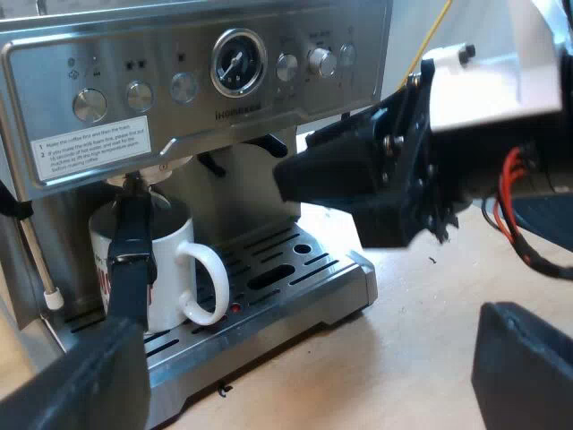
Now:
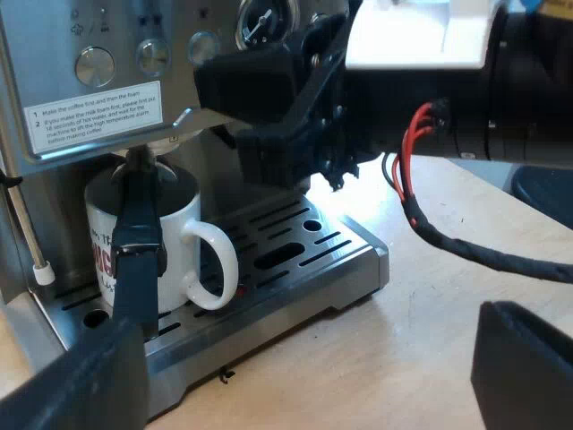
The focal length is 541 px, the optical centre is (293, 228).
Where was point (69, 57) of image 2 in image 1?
[68, 98]
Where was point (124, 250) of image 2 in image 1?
[119, 260]
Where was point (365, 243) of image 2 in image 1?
[352, 262]
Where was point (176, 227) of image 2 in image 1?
[170, 249]
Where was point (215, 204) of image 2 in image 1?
[210, 233]
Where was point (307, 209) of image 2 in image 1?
[297, 234]
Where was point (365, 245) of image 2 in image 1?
[352, 264]
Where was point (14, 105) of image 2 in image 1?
[23, 138]
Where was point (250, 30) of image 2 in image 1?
[224, 70]
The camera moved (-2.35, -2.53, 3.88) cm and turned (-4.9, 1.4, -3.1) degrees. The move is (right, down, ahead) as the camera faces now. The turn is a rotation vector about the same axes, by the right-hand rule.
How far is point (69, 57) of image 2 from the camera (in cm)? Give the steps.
In image 1: (68, 98)
Lens distortion: small
With the camera's turn undone = (68, 98) rotated by (4.9, -1.4, 3.1) degrees = (55, 33)
Shift in y = 33 - 57 = -24 px
Pixels from centre = 33 - 228 = -195 px
Depth = (focal length × move down - pixels from centre × move ahead) / shift = (541 × (-2.53) - (-195) × 3.88) / (-24) = (-1368.73 - (-756.6)) / (-24) = -612.13 / (-24) = 25.5 cm
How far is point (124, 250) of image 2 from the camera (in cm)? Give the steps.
In image 1: (119, 260)
Lens distortion: small
With the camera's turn undone = (119, 260) rotated by (4.9, -1.4, 3.1) degrees = (104, 204)
Shift in y = 204 - 250 = -46 px
Pixels from centre = 204 - 228 = -24 px
Depth = (focal length × move down - pixels from centre × move ahead) / shift = (541 × (-2.53) - (-24) × 3.88) / (-46) = (-1368.73 - (-93.12)) / (-46) = -1275.61 / (-46) = 27.7 cm
